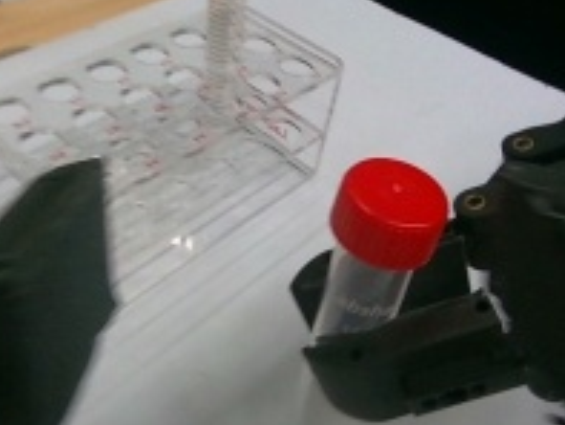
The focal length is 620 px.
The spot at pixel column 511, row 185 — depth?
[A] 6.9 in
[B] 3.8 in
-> [B] 3.8 in
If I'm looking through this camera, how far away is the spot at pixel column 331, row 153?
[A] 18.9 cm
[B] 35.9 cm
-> [B] 35.9 cm
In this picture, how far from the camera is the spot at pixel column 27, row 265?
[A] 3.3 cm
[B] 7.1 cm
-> [B] 7.1 cm
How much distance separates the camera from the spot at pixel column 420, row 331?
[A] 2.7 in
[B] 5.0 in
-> [B] 5.0 in
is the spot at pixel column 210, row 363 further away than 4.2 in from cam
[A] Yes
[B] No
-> [A] Yes
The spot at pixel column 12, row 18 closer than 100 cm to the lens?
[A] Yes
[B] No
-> [A] Yes
